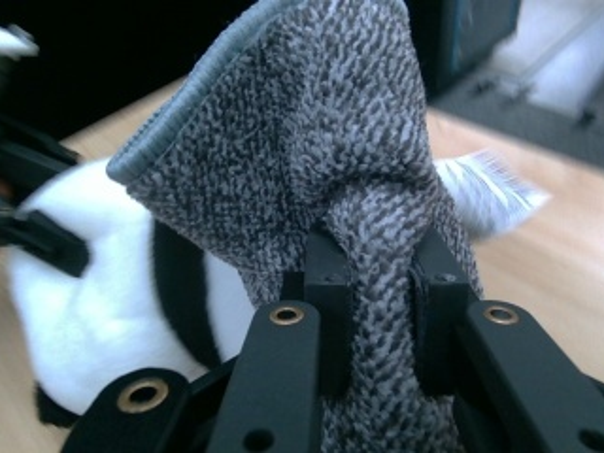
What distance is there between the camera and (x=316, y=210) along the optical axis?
93mm

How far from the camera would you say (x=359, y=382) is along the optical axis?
77 millimetres

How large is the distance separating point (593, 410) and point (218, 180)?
78 mm

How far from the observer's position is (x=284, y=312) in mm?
73

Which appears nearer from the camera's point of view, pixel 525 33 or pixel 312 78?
pixel 312 78

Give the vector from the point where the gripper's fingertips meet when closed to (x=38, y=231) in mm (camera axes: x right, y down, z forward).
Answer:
(-137, -6, 84)

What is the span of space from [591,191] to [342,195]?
0.324 meters

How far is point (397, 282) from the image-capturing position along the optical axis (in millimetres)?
79

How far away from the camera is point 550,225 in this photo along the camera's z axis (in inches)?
11.80

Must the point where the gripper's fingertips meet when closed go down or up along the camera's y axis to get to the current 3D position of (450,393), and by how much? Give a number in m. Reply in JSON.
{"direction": "down", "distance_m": 0.024}

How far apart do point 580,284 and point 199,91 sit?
0.283m

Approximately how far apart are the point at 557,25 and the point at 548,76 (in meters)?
0.497

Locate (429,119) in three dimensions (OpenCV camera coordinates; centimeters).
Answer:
(13.2, -11.0, 41.5)

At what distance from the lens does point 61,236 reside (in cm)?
19.4

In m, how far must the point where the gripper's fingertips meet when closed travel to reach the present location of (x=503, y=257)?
0.219

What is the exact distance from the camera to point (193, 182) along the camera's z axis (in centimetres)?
9.1

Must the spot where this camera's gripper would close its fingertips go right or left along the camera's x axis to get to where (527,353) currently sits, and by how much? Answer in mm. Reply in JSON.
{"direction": "right", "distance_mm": 17}

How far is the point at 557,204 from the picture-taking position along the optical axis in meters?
0.312

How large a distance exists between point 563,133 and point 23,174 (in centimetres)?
155.8

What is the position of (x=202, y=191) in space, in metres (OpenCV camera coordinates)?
(-0.021, -0.008, 0.092)

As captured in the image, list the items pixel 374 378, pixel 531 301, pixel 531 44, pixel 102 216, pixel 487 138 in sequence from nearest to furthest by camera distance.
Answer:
1. pixel 374 378
2. pixel 102 216
3. pixel 531 301
4. pixel 487 138
5. pixel 531 44

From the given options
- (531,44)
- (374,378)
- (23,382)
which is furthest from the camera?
(531,44)

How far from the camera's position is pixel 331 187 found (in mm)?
88

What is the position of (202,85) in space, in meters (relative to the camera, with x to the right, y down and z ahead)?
(-0.020, -0.029, 0.086)

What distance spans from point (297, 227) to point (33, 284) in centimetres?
17.0

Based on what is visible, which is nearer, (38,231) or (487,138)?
(38,231)

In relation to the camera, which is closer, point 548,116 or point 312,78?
point 312,78
